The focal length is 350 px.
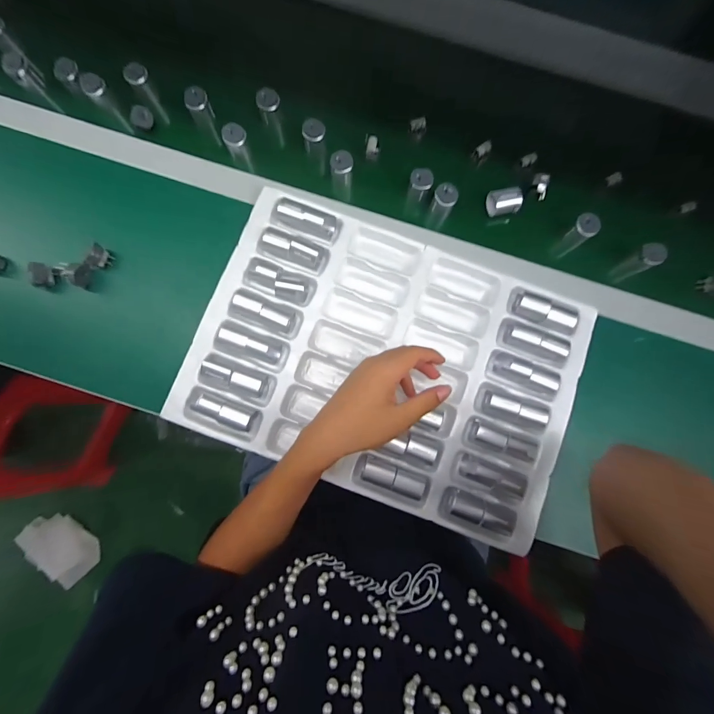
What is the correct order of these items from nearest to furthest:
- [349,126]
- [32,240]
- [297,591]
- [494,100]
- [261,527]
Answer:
[297,591], [261,527], [32,240], [494,100], [349,126]

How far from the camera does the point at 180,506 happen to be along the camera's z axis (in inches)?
42.77

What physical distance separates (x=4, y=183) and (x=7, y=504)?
39.86 inches

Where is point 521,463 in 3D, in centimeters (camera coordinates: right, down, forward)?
(19.8, 12.8, 41.8)

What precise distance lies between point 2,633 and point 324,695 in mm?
1352

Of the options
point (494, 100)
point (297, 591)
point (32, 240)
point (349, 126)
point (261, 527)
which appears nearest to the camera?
point (297, 591)

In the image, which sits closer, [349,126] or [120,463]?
[349,126]

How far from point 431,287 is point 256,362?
0.777 feet

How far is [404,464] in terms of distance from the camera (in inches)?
15.99

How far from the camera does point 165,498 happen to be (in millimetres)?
1079

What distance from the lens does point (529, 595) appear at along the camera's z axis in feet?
2.764

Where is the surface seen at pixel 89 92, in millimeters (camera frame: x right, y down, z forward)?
(-348, -345, 453)

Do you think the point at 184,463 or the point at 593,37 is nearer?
the point at 593,37

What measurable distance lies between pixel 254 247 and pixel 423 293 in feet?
0.732

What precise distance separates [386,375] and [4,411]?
87.4cm

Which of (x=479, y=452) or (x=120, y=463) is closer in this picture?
(x=479, y=452)

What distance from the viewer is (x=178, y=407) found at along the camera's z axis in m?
0.410

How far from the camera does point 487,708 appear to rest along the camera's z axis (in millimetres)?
241

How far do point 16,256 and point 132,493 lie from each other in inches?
33.13

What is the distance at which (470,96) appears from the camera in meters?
0.592

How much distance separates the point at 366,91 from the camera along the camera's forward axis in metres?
0.638

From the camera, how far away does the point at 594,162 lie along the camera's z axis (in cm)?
48.2

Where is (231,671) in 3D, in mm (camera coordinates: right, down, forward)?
(-83, 208, 230)
